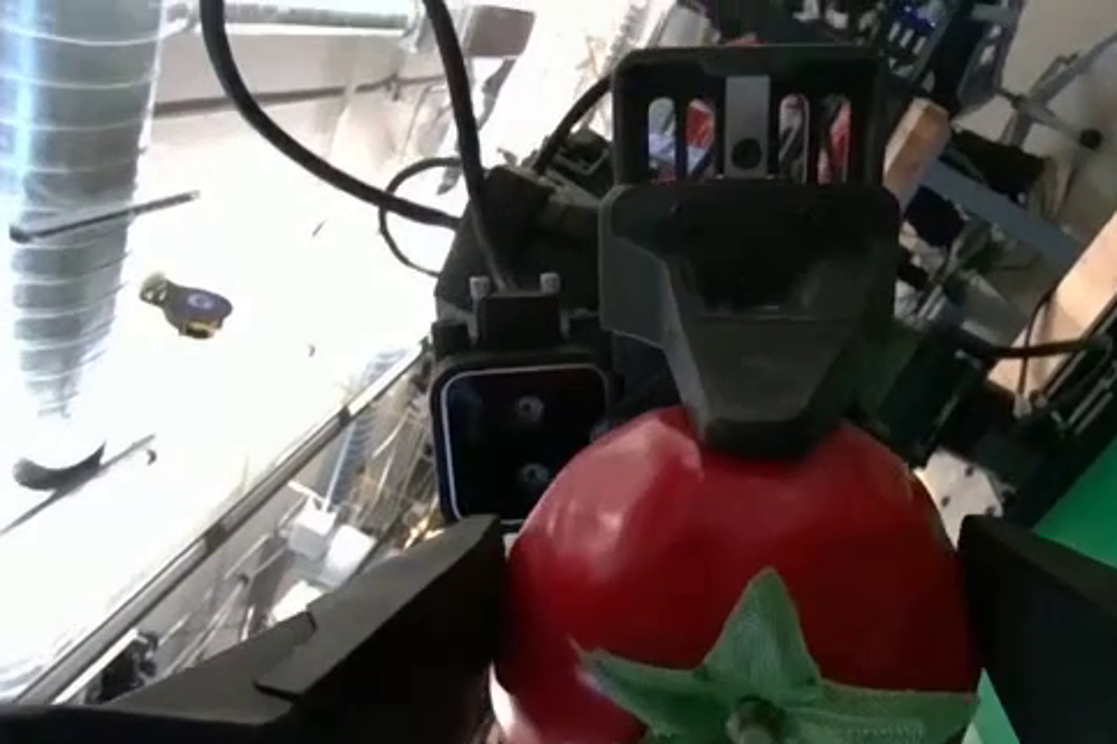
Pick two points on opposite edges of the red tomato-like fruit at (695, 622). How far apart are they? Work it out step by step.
Actual size ≈ 5.6 cm
Edges: (508, 622), (965, 622)
Size in pixels = 965 − 508 = 457 px
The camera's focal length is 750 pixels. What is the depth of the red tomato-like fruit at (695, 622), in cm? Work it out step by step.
Distance = focal length × actual size ÷ size in pixels = 750 × 5.6 ÷ 457 = 9.2 cm
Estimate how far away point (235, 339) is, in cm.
369.7
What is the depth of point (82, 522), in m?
3.115
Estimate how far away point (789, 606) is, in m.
0.079
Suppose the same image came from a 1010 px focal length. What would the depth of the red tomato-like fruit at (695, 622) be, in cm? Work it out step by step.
Distance = focal length × actual size ÷ size in pixels = 1010 × 5.6 ÷ 457 = 12.4 cm
